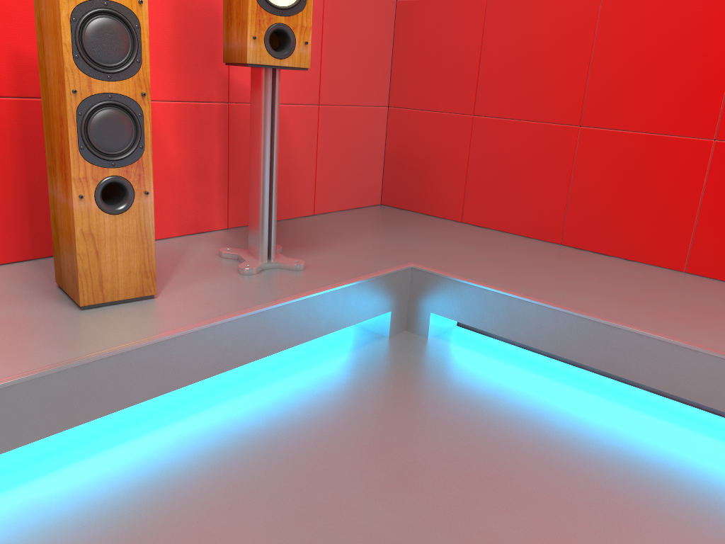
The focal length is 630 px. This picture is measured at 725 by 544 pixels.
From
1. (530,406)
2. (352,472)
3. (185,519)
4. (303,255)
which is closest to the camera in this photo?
(185,519)

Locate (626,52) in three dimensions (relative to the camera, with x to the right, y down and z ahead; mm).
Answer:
(1006, -836, 2396)

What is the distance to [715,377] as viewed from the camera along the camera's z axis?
1653mm

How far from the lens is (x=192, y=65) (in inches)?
89.4

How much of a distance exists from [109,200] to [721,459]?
1736 millimetres

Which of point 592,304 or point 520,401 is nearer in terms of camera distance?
point 520,401

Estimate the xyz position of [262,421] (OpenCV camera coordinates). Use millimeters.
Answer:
(-262, 390, 1645)

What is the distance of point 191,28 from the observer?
7.33 ft

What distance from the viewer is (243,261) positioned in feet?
6.89

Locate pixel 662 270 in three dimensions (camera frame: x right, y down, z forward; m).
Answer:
(1.15, -0.01, 2.42)

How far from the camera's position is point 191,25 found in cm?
223

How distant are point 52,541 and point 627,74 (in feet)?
7.80

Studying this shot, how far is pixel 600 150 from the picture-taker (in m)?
2.53

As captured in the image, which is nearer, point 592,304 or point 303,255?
point 592,304

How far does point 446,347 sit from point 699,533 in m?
1.00

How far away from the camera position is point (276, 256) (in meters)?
2.15

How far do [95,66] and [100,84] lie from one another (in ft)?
0.14

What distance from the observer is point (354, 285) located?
79.4 inches

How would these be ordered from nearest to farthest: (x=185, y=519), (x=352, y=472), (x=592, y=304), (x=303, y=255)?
(x=185, y=519) → (x=352, y=472) → (x=592, y=304) → (x=303, y=255)

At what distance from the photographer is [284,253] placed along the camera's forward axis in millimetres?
2287

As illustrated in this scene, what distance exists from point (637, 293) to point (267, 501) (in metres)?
1.42

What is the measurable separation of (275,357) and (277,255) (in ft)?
1.19
